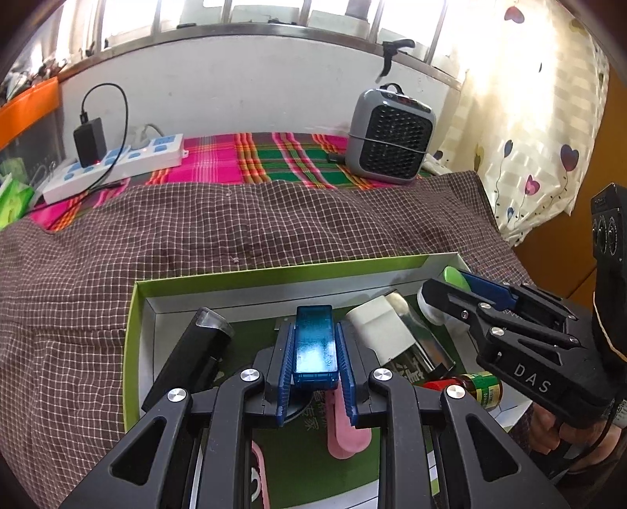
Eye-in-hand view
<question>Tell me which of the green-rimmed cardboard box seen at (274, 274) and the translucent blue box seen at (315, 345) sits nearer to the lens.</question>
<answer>the translucent blue box</answer>
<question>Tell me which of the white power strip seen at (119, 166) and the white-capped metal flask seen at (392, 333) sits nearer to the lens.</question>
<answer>the white-capped metal flask</answer>
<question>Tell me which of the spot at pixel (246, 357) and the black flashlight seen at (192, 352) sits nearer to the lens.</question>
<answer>the black flashlight seen at (192, 352)</answer>
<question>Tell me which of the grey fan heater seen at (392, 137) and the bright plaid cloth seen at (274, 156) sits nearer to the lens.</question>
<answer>the grey fan heater</answer>
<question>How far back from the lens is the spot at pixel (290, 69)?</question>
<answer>33.1 cm</answer>
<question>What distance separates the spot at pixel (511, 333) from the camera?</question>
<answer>8.3 cm</answer>
